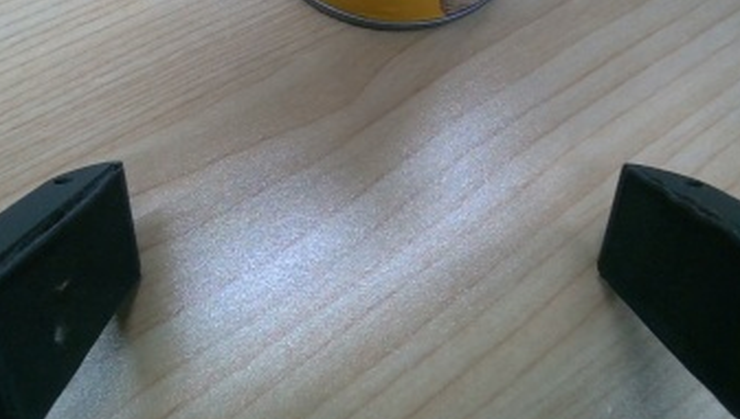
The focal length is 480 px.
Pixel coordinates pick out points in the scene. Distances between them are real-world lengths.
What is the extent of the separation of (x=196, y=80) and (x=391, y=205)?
0.056m

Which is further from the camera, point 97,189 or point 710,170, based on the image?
point 710,170

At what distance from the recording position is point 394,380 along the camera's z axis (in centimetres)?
9.1

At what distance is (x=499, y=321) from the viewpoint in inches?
3.80

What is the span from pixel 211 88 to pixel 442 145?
5.6 centimetres

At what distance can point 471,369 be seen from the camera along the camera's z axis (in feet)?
0.305

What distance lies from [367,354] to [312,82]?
2.48 inches

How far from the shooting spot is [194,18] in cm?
11.7

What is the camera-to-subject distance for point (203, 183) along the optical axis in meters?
0.102

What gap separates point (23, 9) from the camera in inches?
4.48

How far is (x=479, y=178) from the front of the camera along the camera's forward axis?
0.352 feet

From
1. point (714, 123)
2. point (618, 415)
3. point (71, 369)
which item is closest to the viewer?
point (71, 369)

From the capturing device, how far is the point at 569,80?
0.388ft

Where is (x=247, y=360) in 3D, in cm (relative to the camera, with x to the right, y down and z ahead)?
(-2.3, 2.9, 9.0)

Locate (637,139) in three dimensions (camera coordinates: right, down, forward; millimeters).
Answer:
(62, -16, 114)

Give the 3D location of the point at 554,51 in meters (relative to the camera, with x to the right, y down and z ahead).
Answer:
(0.046, -0.040, 0.121)

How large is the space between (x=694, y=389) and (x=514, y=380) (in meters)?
0.034

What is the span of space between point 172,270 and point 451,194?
0.061 metres

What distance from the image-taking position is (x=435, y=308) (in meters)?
0.096

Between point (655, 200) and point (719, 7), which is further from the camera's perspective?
point (719, 7)

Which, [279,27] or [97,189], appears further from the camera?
[279,27]

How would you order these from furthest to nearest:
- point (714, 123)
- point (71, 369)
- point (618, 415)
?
point (714, 123) → point (618, 415) → point (71, 369)
